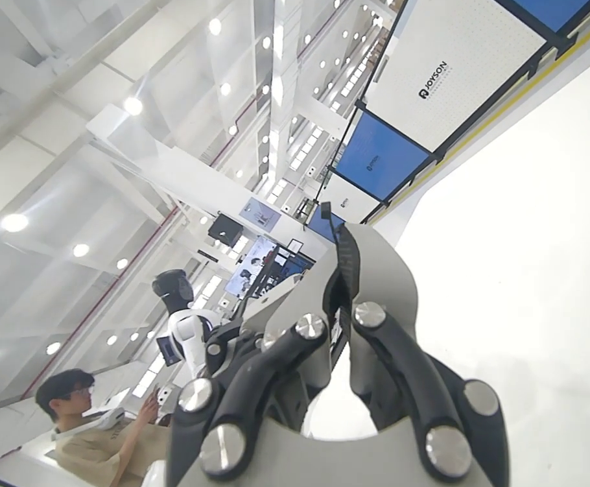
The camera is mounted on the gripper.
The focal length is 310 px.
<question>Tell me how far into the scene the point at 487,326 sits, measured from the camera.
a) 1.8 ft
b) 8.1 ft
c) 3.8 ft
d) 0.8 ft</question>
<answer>d</answer>
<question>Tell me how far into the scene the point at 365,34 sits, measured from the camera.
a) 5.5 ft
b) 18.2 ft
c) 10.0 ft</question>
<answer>b</answer>
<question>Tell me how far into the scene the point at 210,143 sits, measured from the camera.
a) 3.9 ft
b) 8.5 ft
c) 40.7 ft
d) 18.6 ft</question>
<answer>d</answer>
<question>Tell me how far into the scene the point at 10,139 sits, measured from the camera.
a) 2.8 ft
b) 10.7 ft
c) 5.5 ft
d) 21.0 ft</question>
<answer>b</answer>
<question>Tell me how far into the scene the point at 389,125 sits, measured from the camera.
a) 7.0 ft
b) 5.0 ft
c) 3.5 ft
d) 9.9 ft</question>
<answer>d</answer>
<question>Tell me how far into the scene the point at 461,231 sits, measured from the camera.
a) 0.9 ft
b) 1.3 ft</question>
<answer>b</answer>
